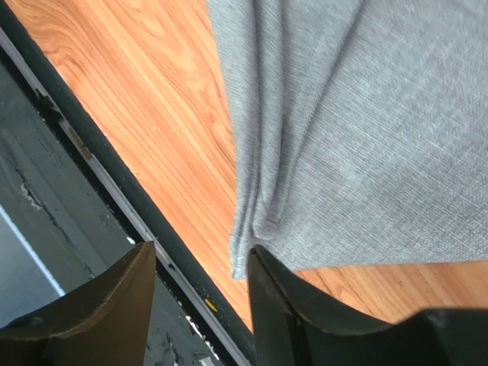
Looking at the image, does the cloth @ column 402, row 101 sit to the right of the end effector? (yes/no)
yes

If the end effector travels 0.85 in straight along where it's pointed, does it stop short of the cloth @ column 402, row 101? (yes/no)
yes

